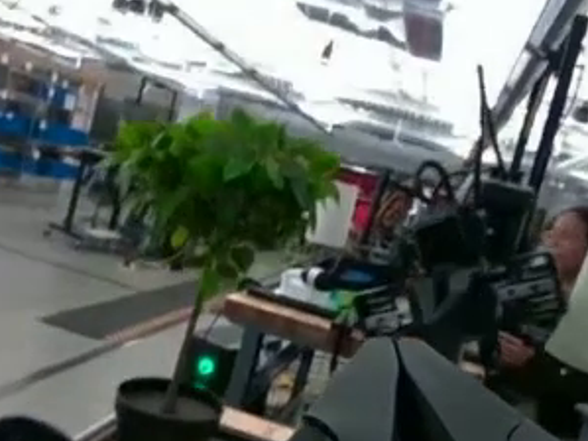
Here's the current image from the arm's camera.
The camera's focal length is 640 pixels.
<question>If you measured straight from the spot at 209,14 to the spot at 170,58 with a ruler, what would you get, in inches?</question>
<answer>It comes to 20.4 in.</answer>
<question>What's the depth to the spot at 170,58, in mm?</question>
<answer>It's roughly 5879 mm from the lens.</answer>
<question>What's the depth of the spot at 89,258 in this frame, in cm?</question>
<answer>About 615.2 cm.</answer>
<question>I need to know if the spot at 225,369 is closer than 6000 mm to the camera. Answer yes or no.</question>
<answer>yes</answer>
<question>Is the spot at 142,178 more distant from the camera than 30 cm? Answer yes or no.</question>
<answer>yes</answer>
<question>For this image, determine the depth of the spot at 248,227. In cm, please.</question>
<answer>It's about 67.1 cm away.</answer>
